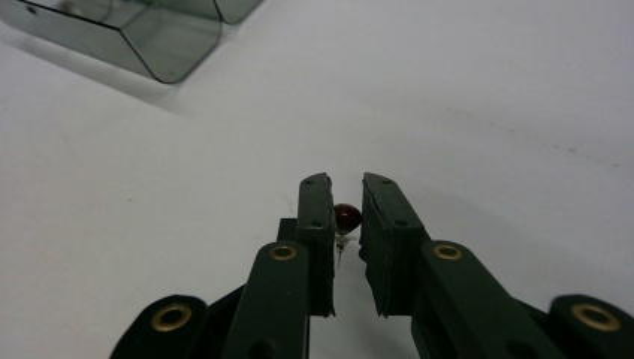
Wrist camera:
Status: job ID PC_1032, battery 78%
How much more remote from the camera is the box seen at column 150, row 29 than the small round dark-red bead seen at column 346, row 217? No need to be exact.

About 6 centimeters

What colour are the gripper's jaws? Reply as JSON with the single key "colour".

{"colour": "black"}

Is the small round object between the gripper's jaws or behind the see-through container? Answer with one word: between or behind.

between

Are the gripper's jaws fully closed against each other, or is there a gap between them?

There is a gap between the jaws, so the gripper is partly open.

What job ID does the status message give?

PC_1032

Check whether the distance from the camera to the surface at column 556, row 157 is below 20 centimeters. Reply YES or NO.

YES

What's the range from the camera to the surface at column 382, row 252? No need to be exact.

About 8 centimeters

